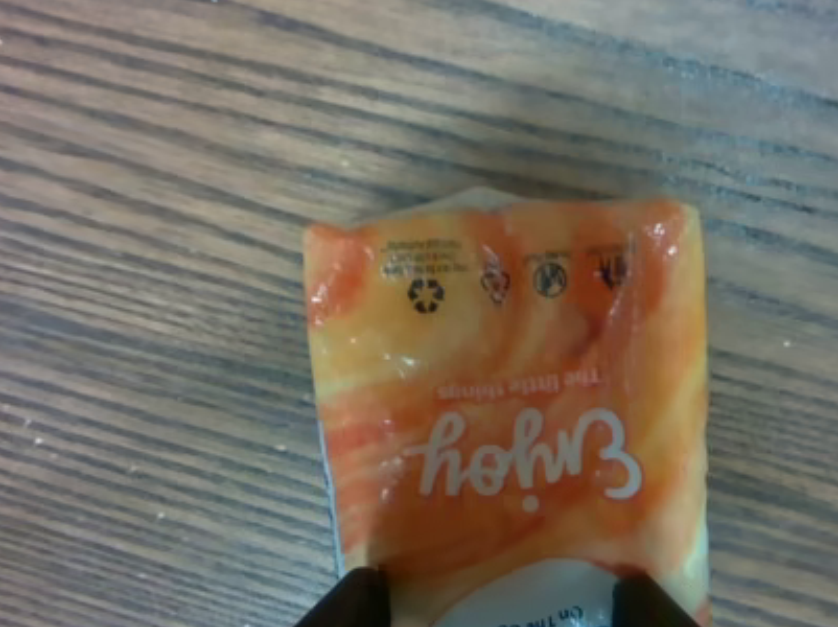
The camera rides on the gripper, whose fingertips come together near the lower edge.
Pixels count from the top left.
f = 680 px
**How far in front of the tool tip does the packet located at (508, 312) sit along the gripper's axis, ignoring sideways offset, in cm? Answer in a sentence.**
The approach depth from the fingertips to the packet located at (508, 312) is about 1.1 centimetres.

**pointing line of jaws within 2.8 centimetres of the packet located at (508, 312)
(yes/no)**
no

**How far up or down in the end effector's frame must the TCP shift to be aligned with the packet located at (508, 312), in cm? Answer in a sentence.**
For the arm to point straight at the packet located at (508, 312), its up/down shift in the gripper frame is 4.0 centimetres up.

